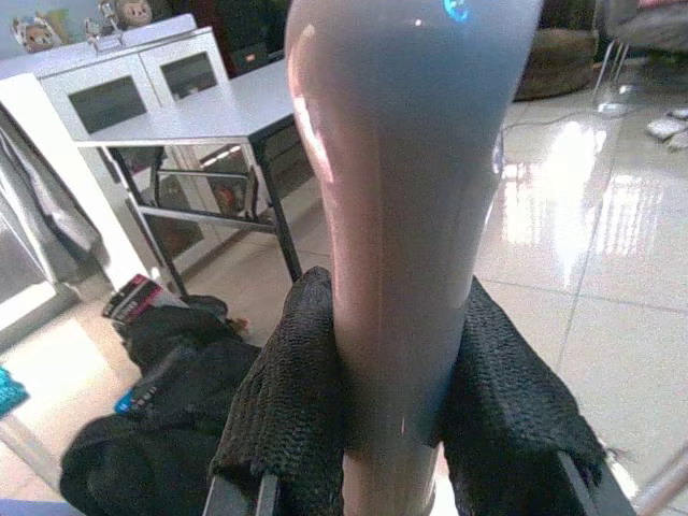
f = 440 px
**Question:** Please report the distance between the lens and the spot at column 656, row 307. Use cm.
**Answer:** It's about 100.8 cm away.

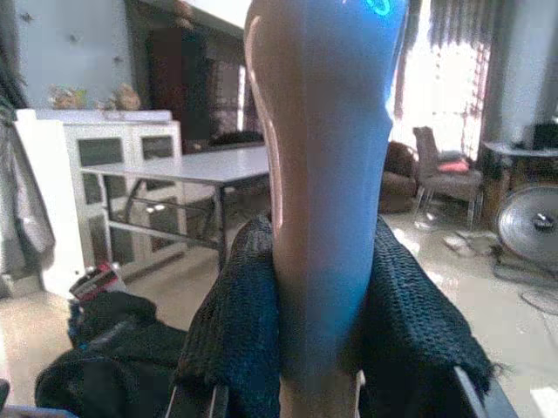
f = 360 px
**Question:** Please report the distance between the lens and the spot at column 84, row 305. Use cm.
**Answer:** It's about 101.0 cm away.

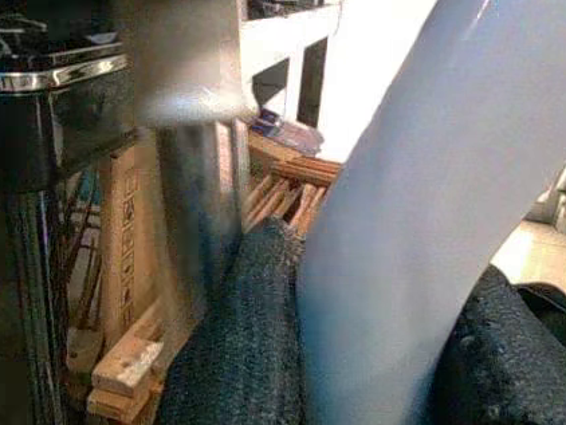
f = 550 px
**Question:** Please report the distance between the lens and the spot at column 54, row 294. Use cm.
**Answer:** It's about 36.7 cm away.

